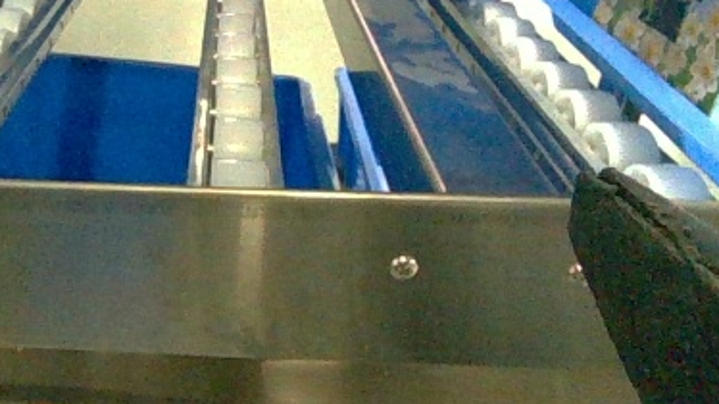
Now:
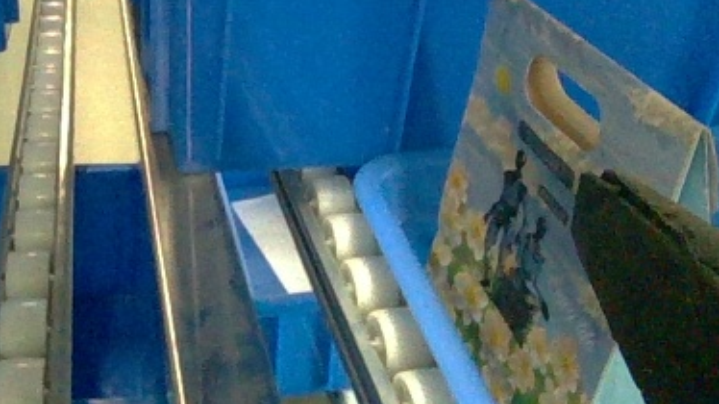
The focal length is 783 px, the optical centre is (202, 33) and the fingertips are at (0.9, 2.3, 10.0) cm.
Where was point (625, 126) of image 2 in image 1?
out of view
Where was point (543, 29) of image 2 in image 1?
out of view
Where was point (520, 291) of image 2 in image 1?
out of view
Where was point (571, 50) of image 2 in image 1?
out of view
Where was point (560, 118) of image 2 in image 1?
out of view
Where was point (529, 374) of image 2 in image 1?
[681, 57]
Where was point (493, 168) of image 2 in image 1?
out of view
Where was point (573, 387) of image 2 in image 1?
out of view
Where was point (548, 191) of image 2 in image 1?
out of view
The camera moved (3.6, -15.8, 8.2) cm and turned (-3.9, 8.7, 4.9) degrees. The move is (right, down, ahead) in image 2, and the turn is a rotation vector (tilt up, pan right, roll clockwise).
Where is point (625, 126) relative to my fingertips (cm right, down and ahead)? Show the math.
Same point in image 1: out of view, so can't triangulate
Depth by eye ≈ 23.5 cm
Right of the camera = (x - centre x) × depth / focal length = (625 - 202) × 23.5 / 783 = 12.7 cm
Down from the camera = (y - centre y) × depth / focal length = (126 - 33) × 23.5 / 783 = 2.8 cm
From the fingertips = (right, down, depth) - fingertips = (12.7, 2.8, 23.5) - (0.9, 2.3, 10.0) = (11.8, 0.5, 13.5) cm
Between the fingers? no
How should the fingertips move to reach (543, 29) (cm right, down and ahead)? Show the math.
Same point in image 1: out of view, so can't triangulate
Depth by eye ≈ 27.8 cm
Right of the camera = (x - centre x) × depth / focal length = (543 - 202) × 27.8 / 783 = 12.1 cm
Down from the camera = (y - centre y) × depth / focal length = (29 - 33) × 27.8 / 783 = -0.1 cm
From the fingertips = (right, down, depth) - fingertips = (12.1, -0.1, 27.8) - (0.9, 2.3, 10.0) = (11.2, -2.4, 17.8) cm
Between the fingers? no
